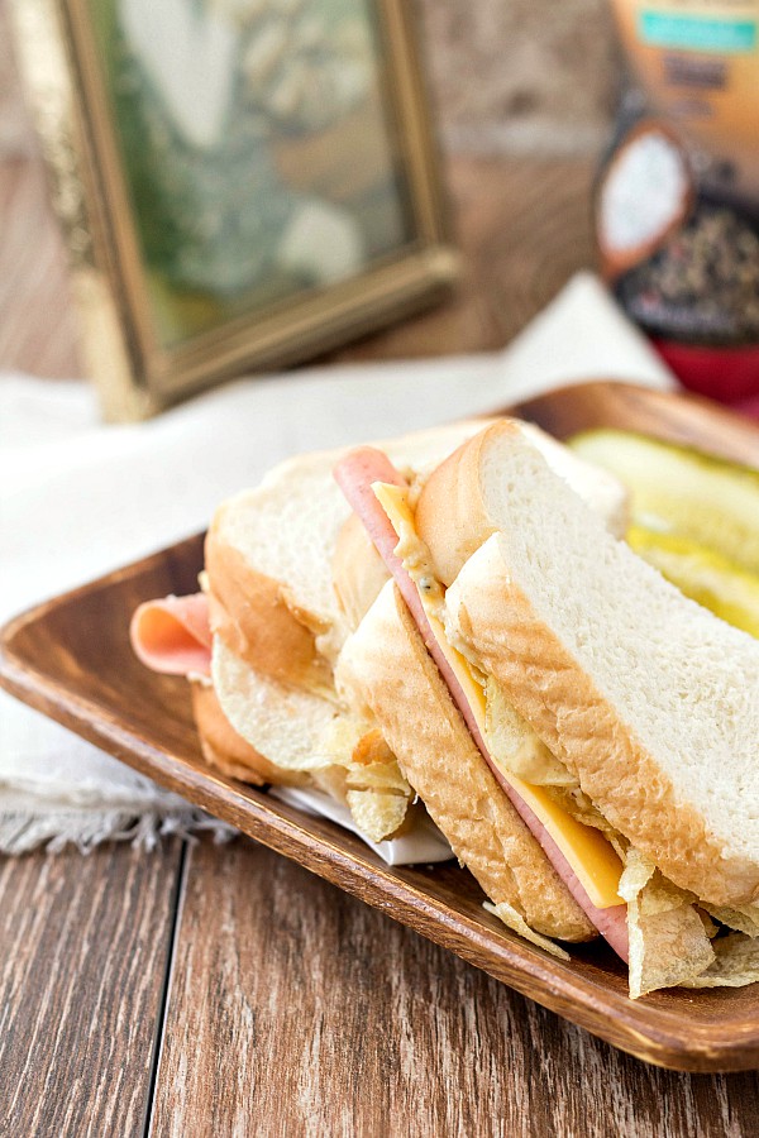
Estimate, in the real 3D scene, the distance from the potato chip at pixel (660, 929) to the yellow cheese slice at pixel (554, 819).
Answer: 2.6cm.
closer one? pixel (259, 622) / the potato chip at pixel (660, 929)
A: the potato chip at pixel (660, 929)
B: pixel (259, 622)
Answer: A
Depth reading at the yellow cheese slice at pixel (554, 819)?
A: 35.5cm
B: 16.8cm
C: 75.2cm
Answer: A
How far does the sliced sandwich filling at pixel (468, 694) lie from the point of view of this shot?
A: 58.8cm
B: 36.1cm
C: 22.1cm
Answer: B
For this image, determine the depth of the white bread slice at pixel (452, 769).
A: 10.6cm
B: 19.6cm
C: 67.6cm
D: 36.4cm
Answer: D
How far from the camera would you say pixel (318, 723) is?
A: 27.3cm
B: 18.9cm
C: 39.6cm
Answer: C
Determine whether pixel (705, 650) is located at a distance greater than 20cm from the camera.
A: No
B: Yes
Answer: B
